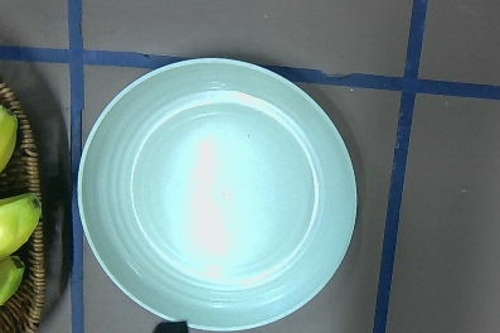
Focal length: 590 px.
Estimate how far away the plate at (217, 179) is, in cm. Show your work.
Real size ≈ 19.6 cm
Edge pixels: (78, 194), (355, 194)
Size in the image = 355 - 78 = 277 px
Depth = focal length × real size / size in the image = 590 × 19.6 / 277 = 41.7 cm
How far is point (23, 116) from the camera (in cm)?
39.2
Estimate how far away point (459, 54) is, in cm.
41.4
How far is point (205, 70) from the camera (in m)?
0.399
